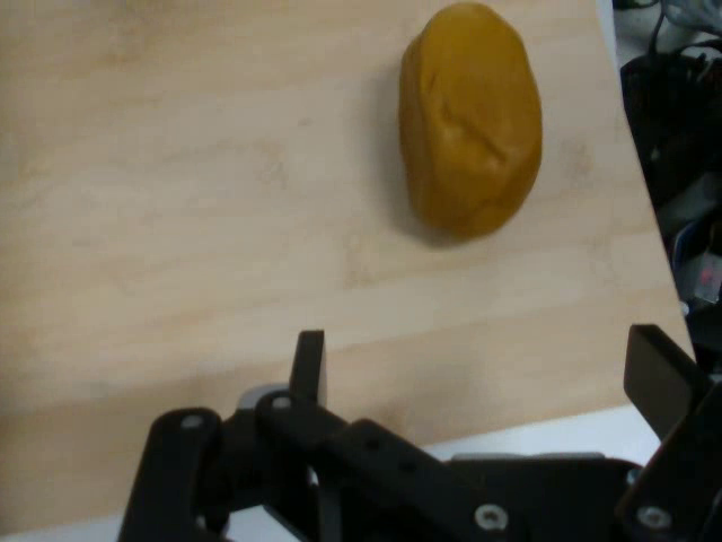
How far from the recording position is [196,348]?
0.889 ft

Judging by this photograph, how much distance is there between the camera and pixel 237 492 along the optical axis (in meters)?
0.133

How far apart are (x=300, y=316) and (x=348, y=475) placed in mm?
166

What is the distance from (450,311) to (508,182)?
60 millimetres

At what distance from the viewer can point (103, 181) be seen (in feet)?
0.943

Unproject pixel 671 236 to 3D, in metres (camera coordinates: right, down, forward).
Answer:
(0.309, -0.034, 0.687)

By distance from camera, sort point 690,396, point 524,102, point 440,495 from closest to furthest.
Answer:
point 440,495, point 690,396, point 524,102

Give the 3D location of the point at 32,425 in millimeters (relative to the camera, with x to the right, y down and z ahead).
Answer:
(-125, 59, 261)

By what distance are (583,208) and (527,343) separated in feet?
0.213

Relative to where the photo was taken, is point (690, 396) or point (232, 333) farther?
point (232, 333)

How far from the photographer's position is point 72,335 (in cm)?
27.0

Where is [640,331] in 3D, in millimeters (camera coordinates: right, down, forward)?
(70, 15, 172)

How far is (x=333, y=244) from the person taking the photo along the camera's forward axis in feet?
0.934

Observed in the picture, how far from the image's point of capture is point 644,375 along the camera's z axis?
16.9 centimetres

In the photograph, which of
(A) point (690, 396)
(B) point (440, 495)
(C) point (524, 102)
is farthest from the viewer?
(C) point (524, 102)

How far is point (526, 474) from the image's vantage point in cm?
11.5

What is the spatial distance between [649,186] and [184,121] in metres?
0.557

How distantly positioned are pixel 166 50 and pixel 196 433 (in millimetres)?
227

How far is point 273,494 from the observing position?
0.445 feet

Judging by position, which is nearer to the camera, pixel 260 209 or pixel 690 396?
pixel 690 396

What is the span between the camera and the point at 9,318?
0.271m

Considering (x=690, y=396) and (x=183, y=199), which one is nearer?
(x=690, y=396)

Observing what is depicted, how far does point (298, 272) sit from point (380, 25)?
4.79 inches
